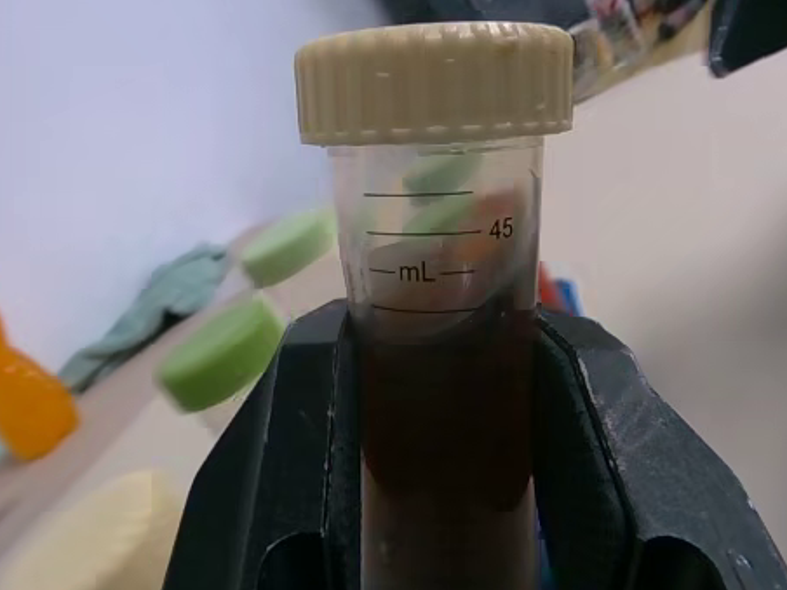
- In this image, which is closer: the cream cap seen at (427,82) or the green cap seen at (232,347)? Answer in a sentence.
- Comparing the cream cap seen at (427,82) and the green cap seen at (232,347), the smaller distance from the camera belongs to the cream cap.
